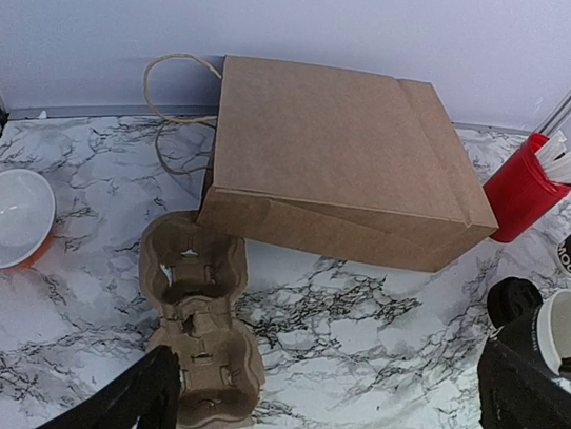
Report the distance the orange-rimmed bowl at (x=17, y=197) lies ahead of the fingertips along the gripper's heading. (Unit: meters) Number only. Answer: 0.198
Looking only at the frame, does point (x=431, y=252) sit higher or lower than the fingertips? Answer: higher
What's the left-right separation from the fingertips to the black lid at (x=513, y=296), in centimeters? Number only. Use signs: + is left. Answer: -25.8
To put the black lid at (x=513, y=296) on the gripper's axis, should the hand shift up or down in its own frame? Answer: down
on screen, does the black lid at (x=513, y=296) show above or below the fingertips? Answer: above
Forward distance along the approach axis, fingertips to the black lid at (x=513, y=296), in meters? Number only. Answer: 0.260
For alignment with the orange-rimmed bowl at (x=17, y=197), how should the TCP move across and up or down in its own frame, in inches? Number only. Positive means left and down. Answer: (13.6, 2.0)
